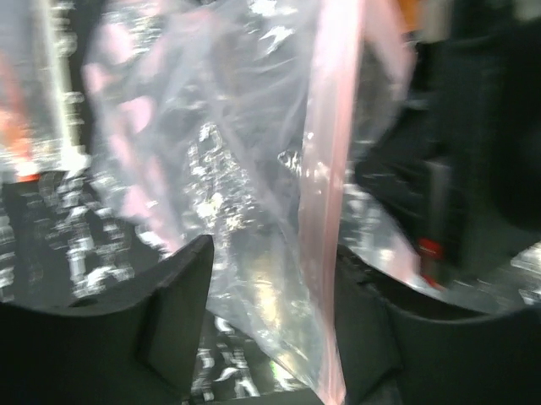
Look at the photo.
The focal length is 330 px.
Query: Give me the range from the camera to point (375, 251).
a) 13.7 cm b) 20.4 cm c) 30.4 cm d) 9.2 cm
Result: c)
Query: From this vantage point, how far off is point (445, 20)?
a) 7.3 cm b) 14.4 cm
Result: a)
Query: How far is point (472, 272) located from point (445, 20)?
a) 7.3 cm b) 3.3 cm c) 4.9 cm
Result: a)
